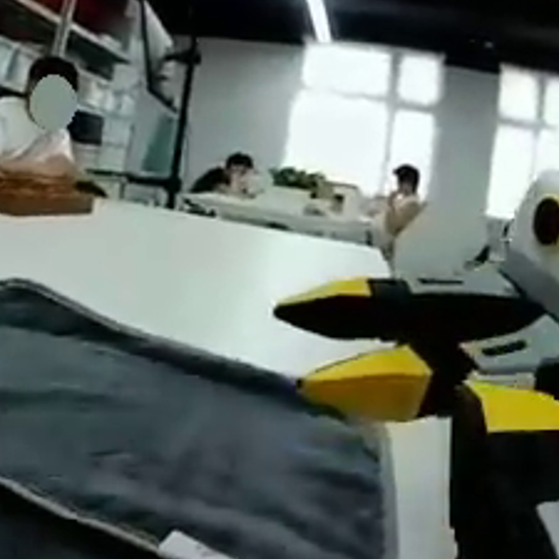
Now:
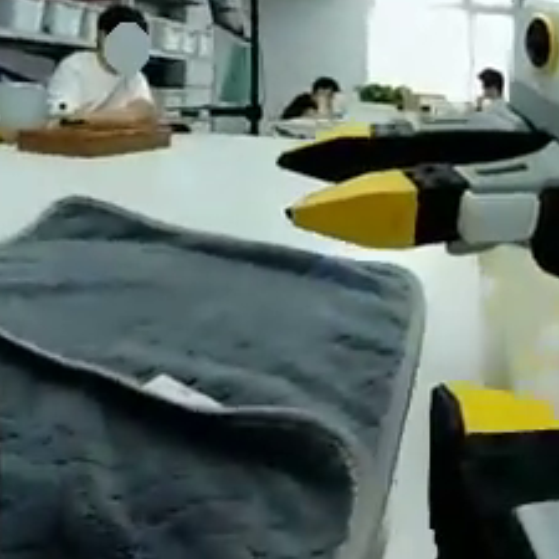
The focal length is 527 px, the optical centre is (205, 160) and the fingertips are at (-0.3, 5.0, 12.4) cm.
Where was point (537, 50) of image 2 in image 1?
[546, 229]
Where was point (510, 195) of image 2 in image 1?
[511, 375]
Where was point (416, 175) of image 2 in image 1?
[422, 351]
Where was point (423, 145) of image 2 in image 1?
[421, 308]
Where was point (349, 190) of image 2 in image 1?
[360, 367]
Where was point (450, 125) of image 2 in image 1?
[447, 286]
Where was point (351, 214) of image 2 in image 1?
[359, 391]
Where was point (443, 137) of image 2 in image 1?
[440, 301]
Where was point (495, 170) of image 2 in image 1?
[497, 348]
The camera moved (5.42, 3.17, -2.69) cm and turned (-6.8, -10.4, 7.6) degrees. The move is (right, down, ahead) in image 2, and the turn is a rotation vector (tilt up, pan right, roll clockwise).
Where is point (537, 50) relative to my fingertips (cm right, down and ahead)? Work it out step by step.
Same point in image 1: (546, 229)
Lens distortion: too large to triangulate
Depth ~ 20.0 cm
Right of the camera ~ 15.0 cm
Down from the camera ~ -4.9 cm
Offset = (right, down, depth) - fingertips = (15.0, -4.9, 20.0) - (-0.3, 5.0, 12.4) = (15.3, -9.9, 7.6) cm
Between the fingers? no
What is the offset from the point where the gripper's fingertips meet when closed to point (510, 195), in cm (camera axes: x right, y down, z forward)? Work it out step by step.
Same point in image 1: (511, 375)
Lens distortion: too large to triangulate
Depth ~ 17.7 cm
Right of the camera ~ 11.7 cm
Down from the camera ~ 1.3 cm
Offset = (right, down, depth) - fingertips = (11.7, 1.3, 17.7) - (-0.3, 5.0, 12.4) = (12.0, -3.7, 5.3) cm
Between the fingers? no
